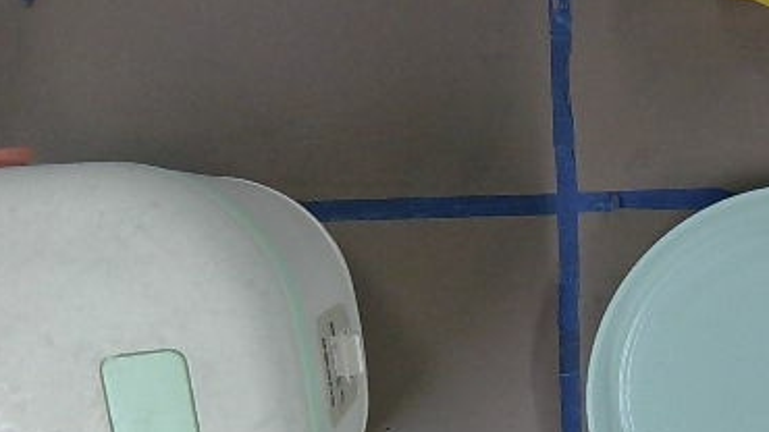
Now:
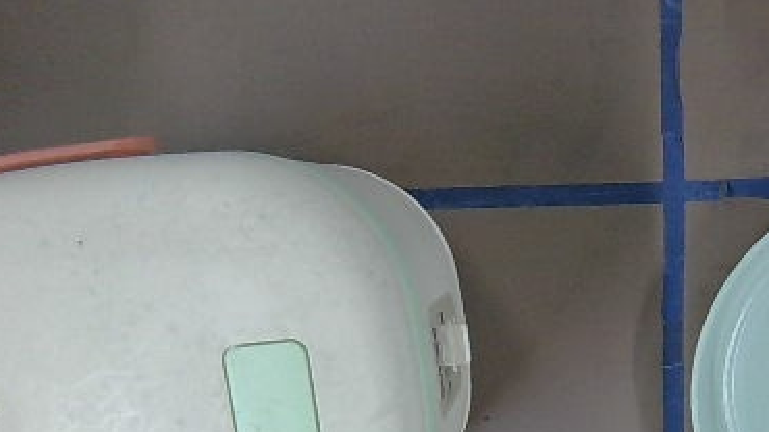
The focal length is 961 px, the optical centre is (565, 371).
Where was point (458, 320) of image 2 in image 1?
[351, 331]
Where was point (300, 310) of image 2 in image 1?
[178, 320]
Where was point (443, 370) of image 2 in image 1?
[334, 380]
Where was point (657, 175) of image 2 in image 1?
[551, 187]
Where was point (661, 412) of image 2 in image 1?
[560, 419]
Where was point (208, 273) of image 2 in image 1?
[84, 283]
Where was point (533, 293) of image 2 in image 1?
[430, 304]
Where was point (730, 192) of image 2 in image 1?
[622, 203]
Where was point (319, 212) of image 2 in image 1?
[197, 223]
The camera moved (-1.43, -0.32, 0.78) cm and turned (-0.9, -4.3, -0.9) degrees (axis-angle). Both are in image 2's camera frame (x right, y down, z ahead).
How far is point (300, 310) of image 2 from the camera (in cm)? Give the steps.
Same point in image 1: (178, 320)
Lens distortion: small
Without the rotation = (178, 320) rotated by (0.9, 4.3, 0.9) degrees = (260, 301)
Shift in x = 260 - 300 = -40 px
Pixels from centre = 260 - 565 = -305 px
Depth = (focal length × move right - pixels from centre × move ahead) / shift = (961 × (-1.43) - (-305) × 0.78) / (-40) = (-1374.23 - (-237.9)) / (-40) = -1136.33 / (-40) = 28.4 cm
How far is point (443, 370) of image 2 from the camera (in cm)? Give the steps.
Same point in image 1: (334, 380)
Lens distortion: small
Without the rotation = (334, 380) rotated by (0.9, 4.3, 0.9) degrees = (409, 362)
Shift in x = 409 - 443 = -34 px
Pixels from centre = 409 - 565 = -156 px
Depth = (focal length × move right - pixels from centre × move ahead) / shift = (961 × (-1.43) - (-156) × 0.78) / (-34) = (-1374.23 - (-121.68)) / (-34) = -1252.55 / (-34) = 36.8 cm
